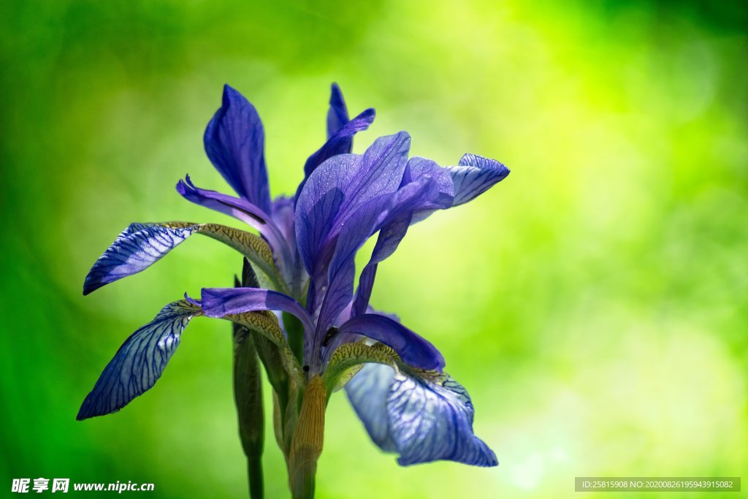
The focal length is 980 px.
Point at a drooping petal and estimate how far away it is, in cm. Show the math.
Location: (163, 242)
Endpoints: (93, 264), (266, 243)
Span in the image = sqrt((266 - 93)^2 + (264 - 243)^2) = 174 px
True span: about 4.0 cm
Depth = focal length * true span / span in the image = 980 * 4.0 / 174 = 22.5 cm
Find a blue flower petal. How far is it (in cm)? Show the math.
Location: (343, 200)
Endpoints: (307, 308), (402, 131)
Span in the image = sqrt((402 - 307)^2 + (308 - 131)^2) = 201 px
True span: about 4.8 cm
Depth = focal length * true span / span in the image = 980 * 4.8 / 201 = 23.4 cm
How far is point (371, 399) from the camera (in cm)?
28.5
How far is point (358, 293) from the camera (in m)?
0.237
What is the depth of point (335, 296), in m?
0.239
